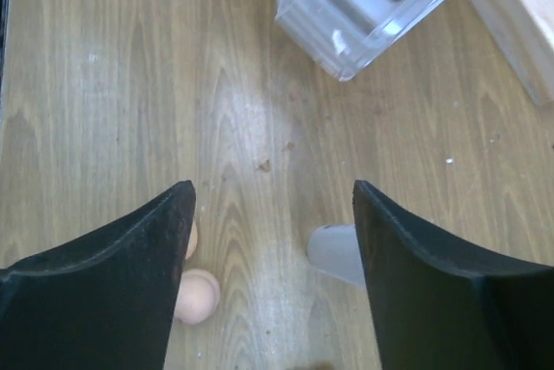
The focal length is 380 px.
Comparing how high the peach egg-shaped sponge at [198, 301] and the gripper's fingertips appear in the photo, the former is lower.
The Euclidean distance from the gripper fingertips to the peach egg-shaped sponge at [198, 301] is 16 centimeters.
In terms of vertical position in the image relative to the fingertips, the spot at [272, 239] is further down.
